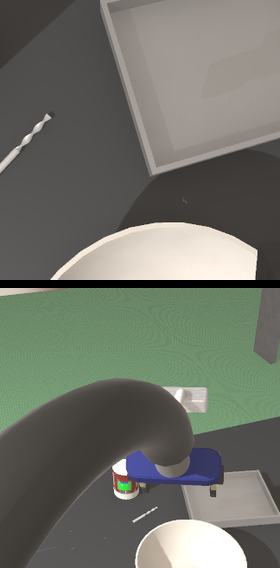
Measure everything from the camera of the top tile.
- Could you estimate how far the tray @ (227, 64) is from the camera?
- Estimated at 29.8 centimeters.
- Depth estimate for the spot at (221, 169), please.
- It's roughly 28.7 centimeters from the lens.
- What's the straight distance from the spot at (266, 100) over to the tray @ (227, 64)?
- Close to 4.1 centimeters.
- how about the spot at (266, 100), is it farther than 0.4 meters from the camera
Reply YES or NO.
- NO.
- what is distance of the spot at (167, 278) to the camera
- Looks like 26.5 centimeters.
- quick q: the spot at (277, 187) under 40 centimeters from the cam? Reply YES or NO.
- YES.
